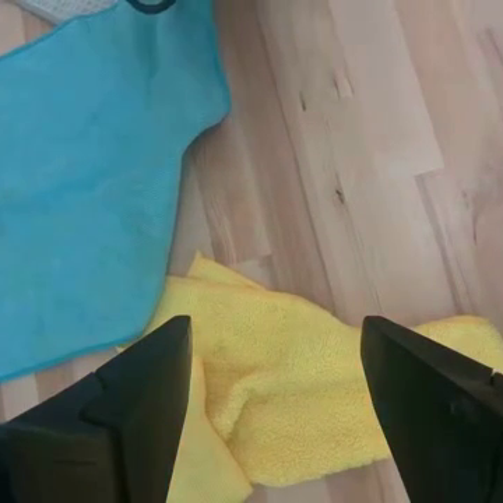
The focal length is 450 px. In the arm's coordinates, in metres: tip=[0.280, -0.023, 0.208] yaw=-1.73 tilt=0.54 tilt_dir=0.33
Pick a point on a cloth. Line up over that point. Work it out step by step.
Cloth: pixel (289, 411)
Spot straight below the gripper: (333, 315)
Offset right in the picture ≈ -0.031 m
Offset up in the picture ≈ -0.066 m
Picture right, in the arm's axes = (cos(yaw), sin(yaw)) = (cos(-1.73), sin(-1.73)) = (-0.159, -0.987)
Picture up, in the arm's axes = (-sin(yaw), cos(yaw)) = (0.987, -0.159)
Move = offset right × picture right + offset up × picture up = -0.031 × (-0.159, -0.987) + (-0.066) × (0.987, -0.159) = (-0.060, 0.041) m
Target = tip + move = (0.280, -0.023) + (-0.060, 0.041) = (0.220, 0.018) m
Distance to move = √((-0.060)² + 0.041²) = 0.073 m
Lined up before the move (within 0.02 m)? 0.073 ≥ 0.02, so no
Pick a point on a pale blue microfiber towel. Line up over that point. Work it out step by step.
Pale blue microfiber towel: pixel (18, 168)
Spot straight below the gripper: (333, 315)
Offset right in the picture ≈ -0.273 m
Offset up in the picture ≈ 0.127 m
Picture right, in the arm's axes = (cos(yaw), sin(yaw)) = (cos(-1.73), sin(-1.73)) = (-0.159, -0.987)
Picture up, in the arm's axes = (-sin(yaw), cos(yaw)) = (0.987, -0.159)
Move = offset right × picture right + offset up × picture up = -0.273 × (-0.159, -0.987) + 0.127 × (0.987, -0.159) = (0.169, 0.249) m
Target = tip + move = (0.280, -0.023) + (0.169, 0.249) = (0.449, 0.226) m
Distance to move = √(0.169² + 0.249²) = 0.301 m
Lined up before the move (within 0.02 m)? 0.301 ≥ 0.02, so no
